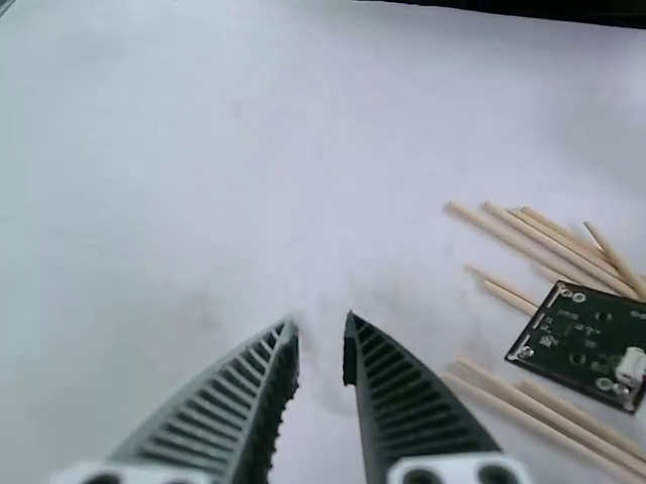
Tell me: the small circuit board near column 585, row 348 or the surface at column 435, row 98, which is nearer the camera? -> the small circuit board near column 585, row 348
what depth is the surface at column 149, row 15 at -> 17.8 inches
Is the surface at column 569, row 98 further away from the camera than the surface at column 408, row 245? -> yep
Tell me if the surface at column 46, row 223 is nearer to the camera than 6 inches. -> nope
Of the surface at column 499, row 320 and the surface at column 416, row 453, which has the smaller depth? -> the surface at column 416, row 453
